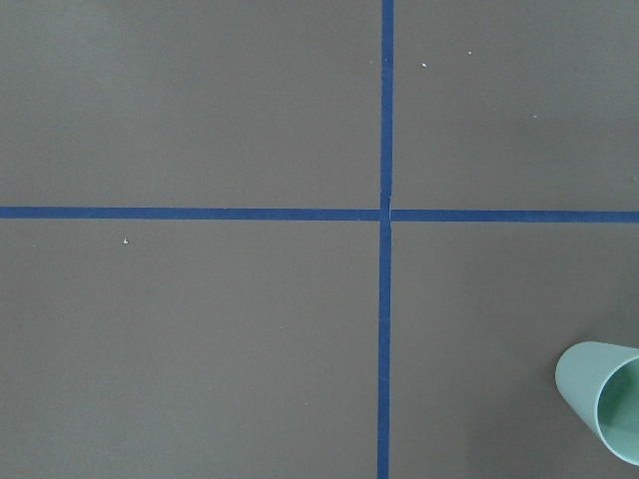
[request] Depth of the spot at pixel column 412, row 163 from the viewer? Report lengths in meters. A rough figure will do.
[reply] 0.39
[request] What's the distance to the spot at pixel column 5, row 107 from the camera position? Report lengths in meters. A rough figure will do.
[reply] 0.40
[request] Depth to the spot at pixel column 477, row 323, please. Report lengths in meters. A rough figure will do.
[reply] 0.39
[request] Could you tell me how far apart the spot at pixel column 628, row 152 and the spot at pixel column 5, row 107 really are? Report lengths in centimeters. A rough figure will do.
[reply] 53
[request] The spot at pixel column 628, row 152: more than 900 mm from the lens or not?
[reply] No.
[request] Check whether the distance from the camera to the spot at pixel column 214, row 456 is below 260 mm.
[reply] No.
